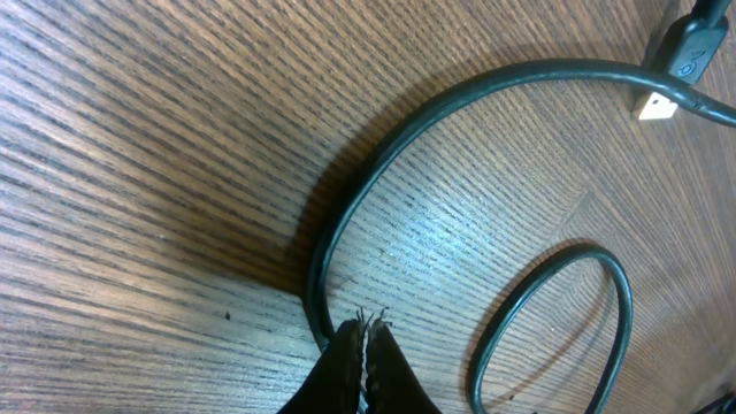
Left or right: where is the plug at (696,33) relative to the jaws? Right.
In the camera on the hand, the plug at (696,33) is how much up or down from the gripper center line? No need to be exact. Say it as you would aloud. Seven centimetres up.
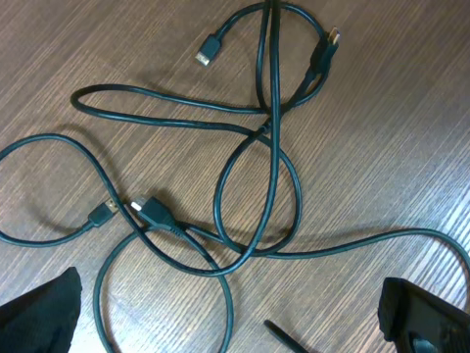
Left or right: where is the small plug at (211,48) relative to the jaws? Left.
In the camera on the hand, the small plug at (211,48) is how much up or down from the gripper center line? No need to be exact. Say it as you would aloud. Six centimetres up.
